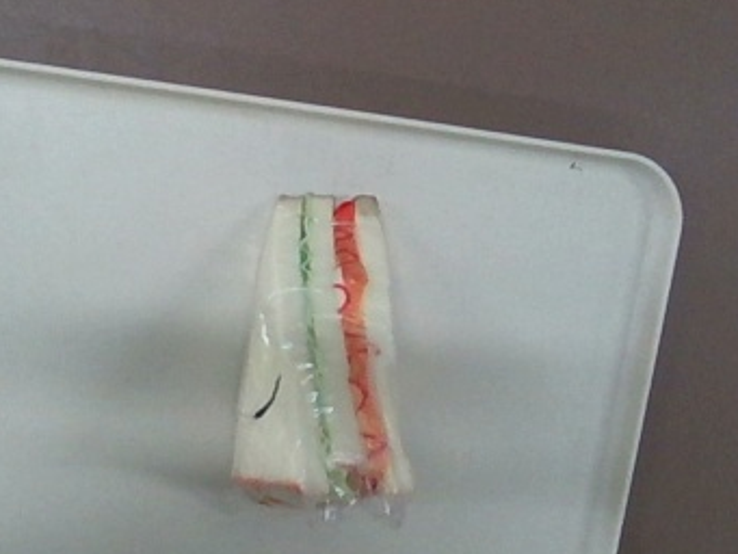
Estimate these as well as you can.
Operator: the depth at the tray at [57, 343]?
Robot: 36.7 cm
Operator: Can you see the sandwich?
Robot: Yes
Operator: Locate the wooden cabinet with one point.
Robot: No wooden cabinet in this image
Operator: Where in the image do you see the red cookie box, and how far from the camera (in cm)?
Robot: Not in this picture
